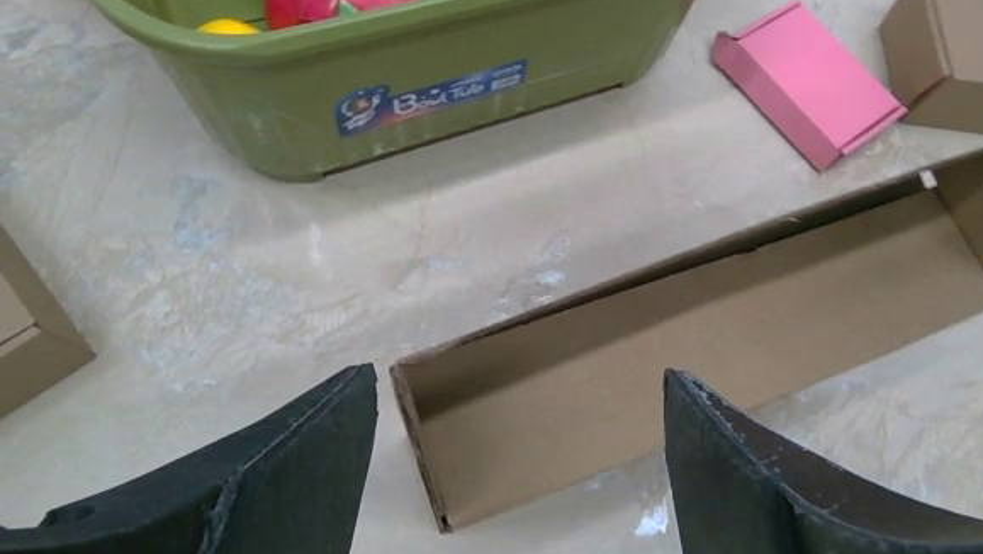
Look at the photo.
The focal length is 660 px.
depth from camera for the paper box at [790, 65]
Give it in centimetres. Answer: Its depth is about 52.1 cm.
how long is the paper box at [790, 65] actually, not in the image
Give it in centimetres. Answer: close to 12.9 cm
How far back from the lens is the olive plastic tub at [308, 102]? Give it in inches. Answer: Looks like 13.7 in.
